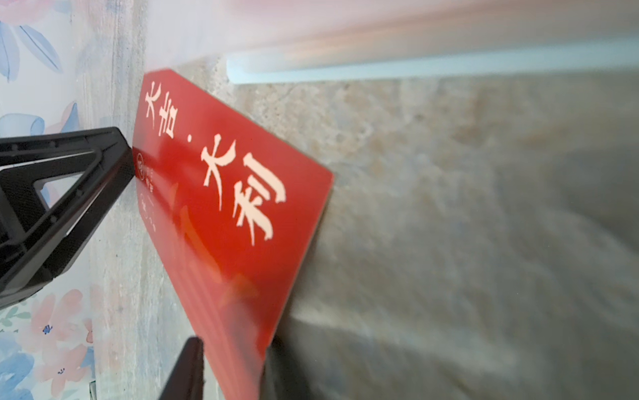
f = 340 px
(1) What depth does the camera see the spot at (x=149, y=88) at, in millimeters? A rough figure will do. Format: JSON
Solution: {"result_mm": 165}
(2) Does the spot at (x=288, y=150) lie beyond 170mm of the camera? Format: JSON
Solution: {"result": false}
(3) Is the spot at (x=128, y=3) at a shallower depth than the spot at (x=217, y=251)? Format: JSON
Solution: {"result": false}
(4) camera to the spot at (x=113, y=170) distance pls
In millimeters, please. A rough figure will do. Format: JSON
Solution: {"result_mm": 149}
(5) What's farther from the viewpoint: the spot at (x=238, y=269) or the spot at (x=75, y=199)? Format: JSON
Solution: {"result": "spot at (x=75, y=199)"}
